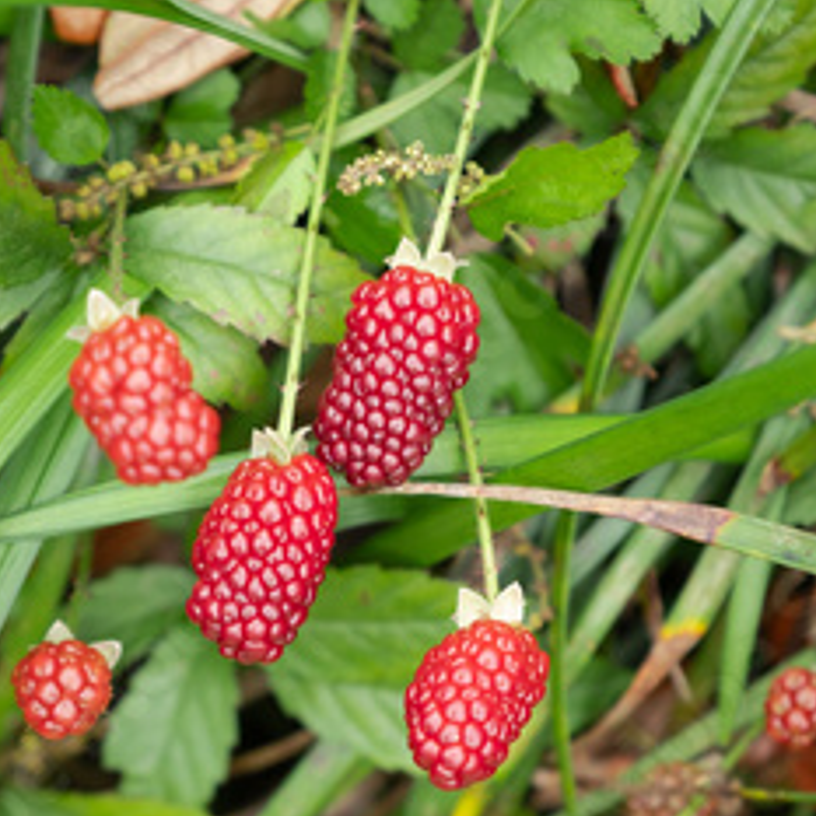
> In this picture, how far from the camera is the unripe blackberry located at (397, 369)? Measure in centimeters. No need to be exact.
18 cm
